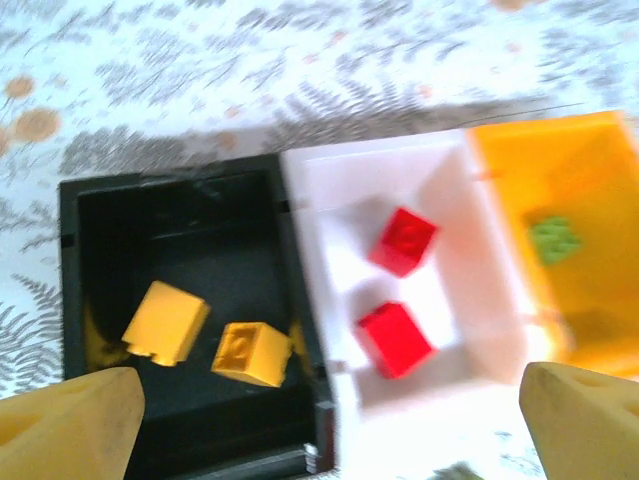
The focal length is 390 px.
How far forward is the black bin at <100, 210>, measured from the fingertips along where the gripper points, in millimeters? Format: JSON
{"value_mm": 134}
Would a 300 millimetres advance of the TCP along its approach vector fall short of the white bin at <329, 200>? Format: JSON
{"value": false}
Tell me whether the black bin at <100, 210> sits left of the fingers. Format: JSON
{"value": true}
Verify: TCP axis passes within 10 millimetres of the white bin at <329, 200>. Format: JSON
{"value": false}
